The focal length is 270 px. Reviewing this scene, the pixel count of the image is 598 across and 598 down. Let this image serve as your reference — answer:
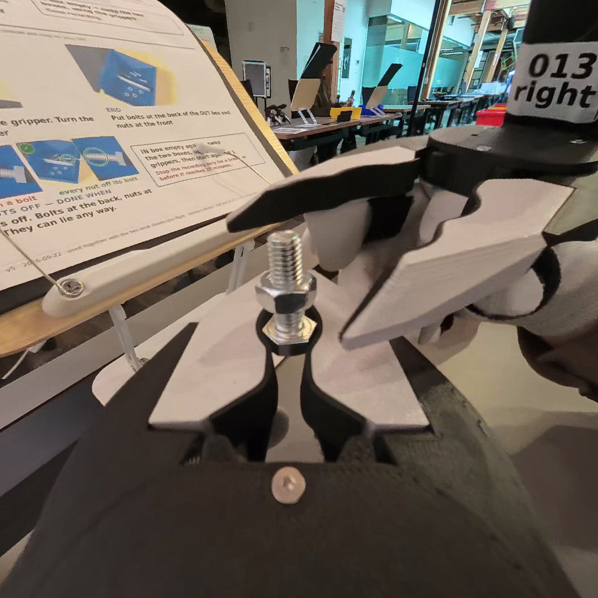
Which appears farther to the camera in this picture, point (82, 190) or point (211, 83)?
point (211, 83)

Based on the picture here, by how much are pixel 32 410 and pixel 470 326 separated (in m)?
0.538

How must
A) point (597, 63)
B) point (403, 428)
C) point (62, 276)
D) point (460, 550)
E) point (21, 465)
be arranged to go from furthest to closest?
point (21, 465) > point (62, 276) > point (597, 63) > point (403, 428) > point (460, 550)

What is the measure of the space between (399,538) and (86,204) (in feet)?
0.780

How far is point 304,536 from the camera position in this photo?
4.3 cm

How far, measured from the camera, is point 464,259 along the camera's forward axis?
7.3 centimetres

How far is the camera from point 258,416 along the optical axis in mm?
71

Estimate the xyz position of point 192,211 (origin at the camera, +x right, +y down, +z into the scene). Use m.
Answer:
(-0.090, -0.074, 0.225)

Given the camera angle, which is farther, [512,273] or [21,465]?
[21,465]

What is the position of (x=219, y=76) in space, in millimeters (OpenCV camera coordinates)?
(-89, -249, 297)

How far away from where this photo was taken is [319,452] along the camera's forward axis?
25.1cm

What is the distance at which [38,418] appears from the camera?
273mm

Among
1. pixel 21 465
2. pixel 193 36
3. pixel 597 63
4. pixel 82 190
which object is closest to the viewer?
pixel 597 63

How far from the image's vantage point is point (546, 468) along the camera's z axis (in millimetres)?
244

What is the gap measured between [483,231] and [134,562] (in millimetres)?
106

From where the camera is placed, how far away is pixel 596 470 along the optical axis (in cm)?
24.3

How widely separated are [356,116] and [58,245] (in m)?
3.470

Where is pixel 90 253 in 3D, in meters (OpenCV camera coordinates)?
(-0.137, -0.030, 0.172)

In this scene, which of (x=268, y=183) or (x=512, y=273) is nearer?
(x=512, y=273)

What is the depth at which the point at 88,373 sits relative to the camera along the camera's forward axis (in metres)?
0.318

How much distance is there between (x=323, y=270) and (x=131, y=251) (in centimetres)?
34.4

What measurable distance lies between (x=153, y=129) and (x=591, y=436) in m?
0.489

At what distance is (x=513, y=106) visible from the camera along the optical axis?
142mm
